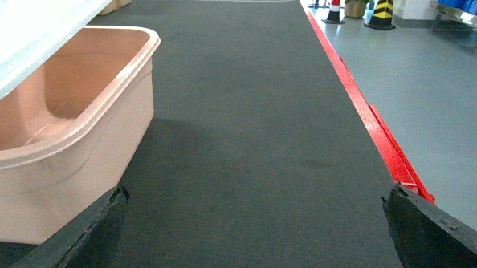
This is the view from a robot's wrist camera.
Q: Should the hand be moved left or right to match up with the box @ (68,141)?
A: left
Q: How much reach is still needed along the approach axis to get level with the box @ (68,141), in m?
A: ~0.132 metres
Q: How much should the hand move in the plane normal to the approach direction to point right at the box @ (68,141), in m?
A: 0.134 metres left, 0.068 metres down
